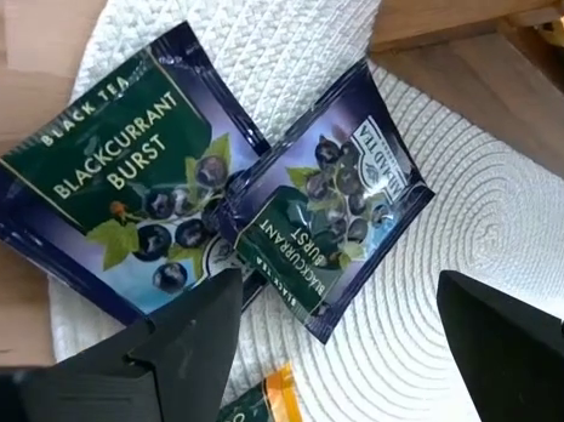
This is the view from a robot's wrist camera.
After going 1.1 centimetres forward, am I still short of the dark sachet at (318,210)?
yes

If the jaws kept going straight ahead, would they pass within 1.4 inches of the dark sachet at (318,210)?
yes

